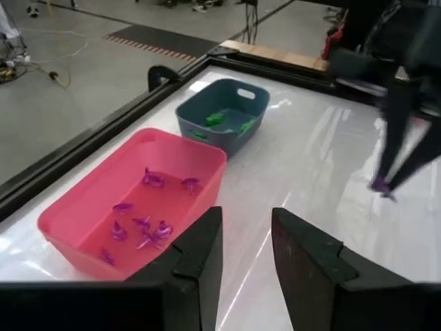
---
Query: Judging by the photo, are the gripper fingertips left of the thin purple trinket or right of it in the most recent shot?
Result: right
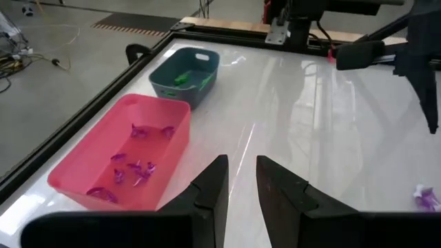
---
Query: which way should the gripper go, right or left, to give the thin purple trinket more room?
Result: right
